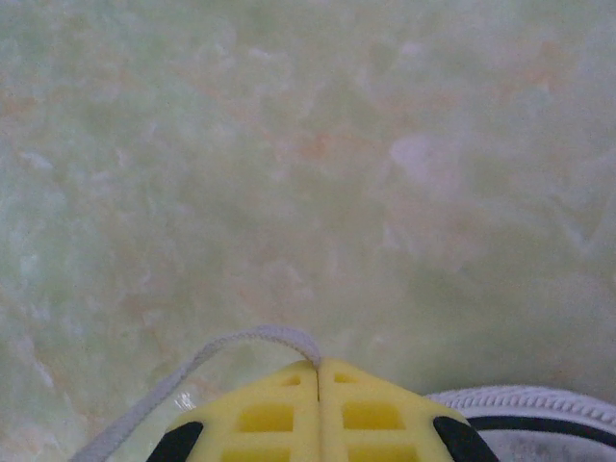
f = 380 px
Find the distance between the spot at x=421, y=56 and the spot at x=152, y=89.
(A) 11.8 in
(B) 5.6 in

B

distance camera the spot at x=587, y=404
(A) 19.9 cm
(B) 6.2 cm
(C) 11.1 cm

C

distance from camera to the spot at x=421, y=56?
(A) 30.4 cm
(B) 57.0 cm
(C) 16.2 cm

C

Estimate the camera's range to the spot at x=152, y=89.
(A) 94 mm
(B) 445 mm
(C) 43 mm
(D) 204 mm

D

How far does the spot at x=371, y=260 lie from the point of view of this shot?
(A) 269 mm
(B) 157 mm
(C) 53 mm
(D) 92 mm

B

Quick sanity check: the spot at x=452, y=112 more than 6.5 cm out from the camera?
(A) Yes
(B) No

A

